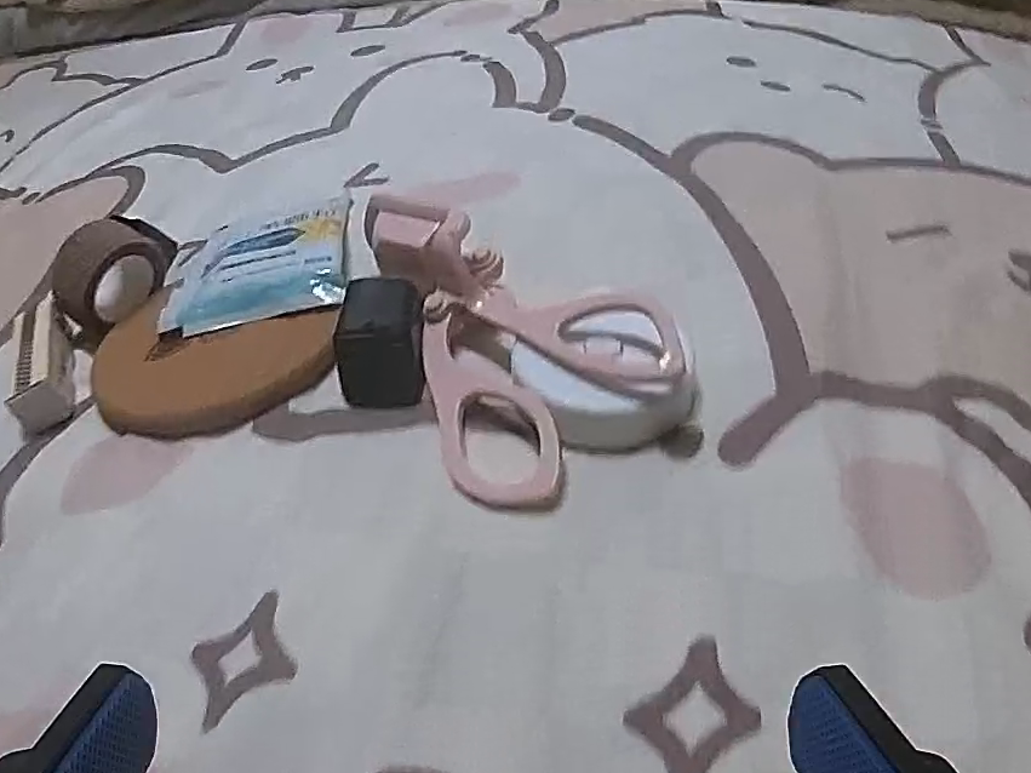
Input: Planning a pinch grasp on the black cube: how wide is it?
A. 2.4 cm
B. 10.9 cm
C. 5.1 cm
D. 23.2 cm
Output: A.
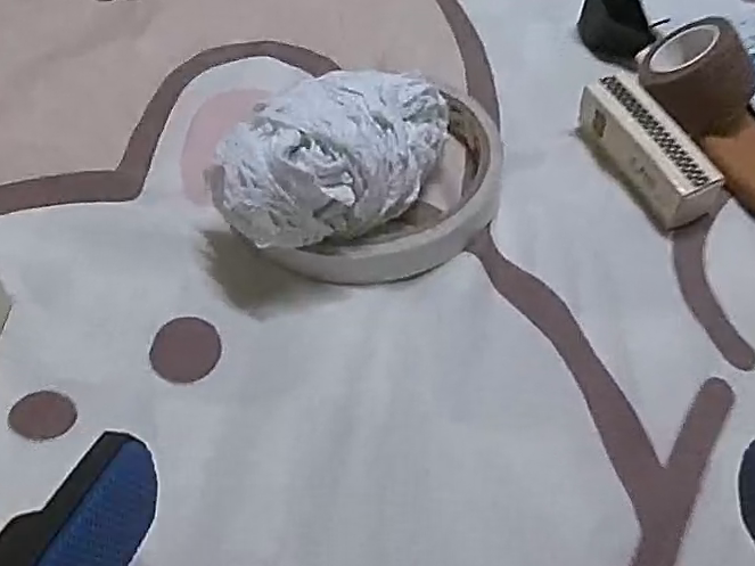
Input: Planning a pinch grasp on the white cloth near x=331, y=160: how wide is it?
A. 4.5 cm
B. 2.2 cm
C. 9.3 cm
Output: A.
